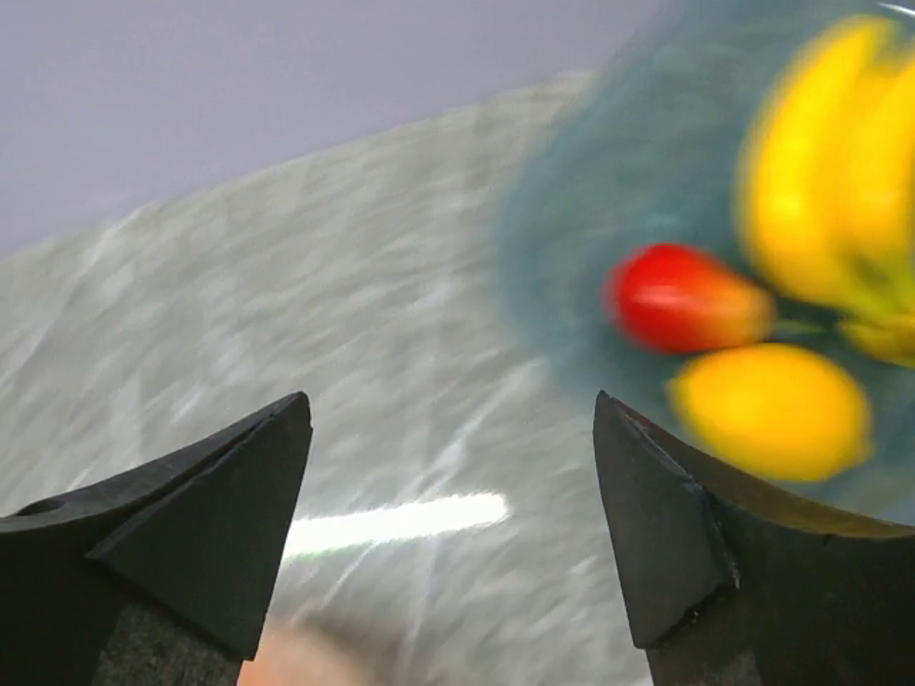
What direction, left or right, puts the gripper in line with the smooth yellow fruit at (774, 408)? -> Right, judging by the image.
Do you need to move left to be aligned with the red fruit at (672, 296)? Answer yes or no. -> no
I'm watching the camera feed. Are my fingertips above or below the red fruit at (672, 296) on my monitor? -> The fingertips appear below the red fruit at (672, 296) in the image.
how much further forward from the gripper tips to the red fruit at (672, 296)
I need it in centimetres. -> About 13.2 cm along the axis.
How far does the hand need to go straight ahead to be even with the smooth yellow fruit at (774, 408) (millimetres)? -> The smooth yellow fruit at (774, 408) is 66 mm ahead.
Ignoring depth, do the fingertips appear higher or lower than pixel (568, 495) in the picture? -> The fingertips are higher in the picture.
